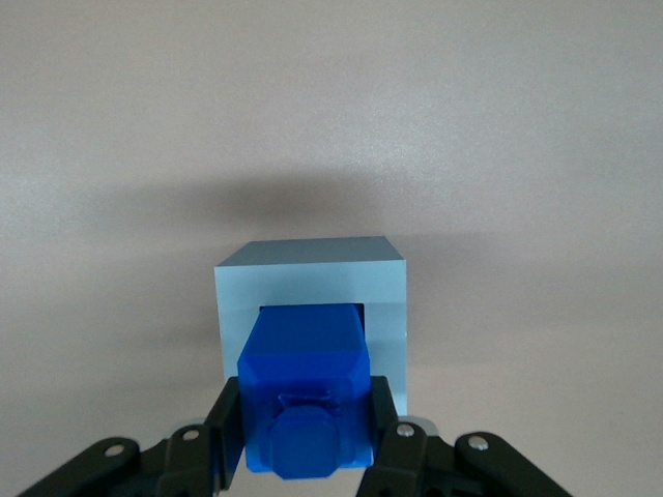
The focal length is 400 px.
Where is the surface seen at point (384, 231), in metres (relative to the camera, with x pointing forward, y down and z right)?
(0.263, -0.012, 0.032)

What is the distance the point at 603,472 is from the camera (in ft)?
0.95

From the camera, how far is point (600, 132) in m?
0.25

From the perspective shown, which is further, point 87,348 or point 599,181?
point 87,348

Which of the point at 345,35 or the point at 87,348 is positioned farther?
the point at 87,348

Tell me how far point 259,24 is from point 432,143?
0.13 metres

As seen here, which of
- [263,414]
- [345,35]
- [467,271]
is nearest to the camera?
[263,414]

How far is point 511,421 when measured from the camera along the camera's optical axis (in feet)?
0.93

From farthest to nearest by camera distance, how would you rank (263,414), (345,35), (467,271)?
(467,271)
(345,35)
(263,414)

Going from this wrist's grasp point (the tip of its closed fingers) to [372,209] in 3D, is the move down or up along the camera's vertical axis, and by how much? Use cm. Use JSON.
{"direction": "up", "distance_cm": 7.9}

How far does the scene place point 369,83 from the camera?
0.25 meters

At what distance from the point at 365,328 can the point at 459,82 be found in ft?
0.54

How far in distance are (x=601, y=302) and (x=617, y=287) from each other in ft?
0.05

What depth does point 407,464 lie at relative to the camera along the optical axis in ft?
0.30

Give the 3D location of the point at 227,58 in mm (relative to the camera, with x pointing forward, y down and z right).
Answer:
(244, -118, -67)

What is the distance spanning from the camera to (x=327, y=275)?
19.0 centimetres

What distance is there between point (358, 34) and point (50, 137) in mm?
206

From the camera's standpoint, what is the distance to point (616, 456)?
288 millimetres

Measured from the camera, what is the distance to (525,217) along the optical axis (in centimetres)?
26.0

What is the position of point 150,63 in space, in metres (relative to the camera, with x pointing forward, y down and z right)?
(0.245, -0.115, -0.115)

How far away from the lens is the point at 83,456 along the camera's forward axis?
98 mm

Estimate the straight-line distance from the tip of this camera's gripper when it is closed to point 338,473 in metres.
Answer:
0.18

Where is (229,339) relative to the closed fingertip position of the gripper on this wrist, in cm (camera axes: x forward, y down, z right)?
(3.8, -1.0, -4.2)

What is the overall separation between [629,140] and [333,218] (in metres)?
0.20

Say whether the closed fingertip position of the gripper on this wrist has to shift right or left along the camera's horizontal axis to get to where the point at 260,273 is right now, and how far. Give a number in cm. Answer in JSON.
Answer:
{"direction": "left", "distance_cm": 2.6}

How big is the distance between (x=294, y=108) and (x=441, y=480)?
0.22 meters

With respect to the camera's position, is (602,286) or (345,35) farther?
(602,286)
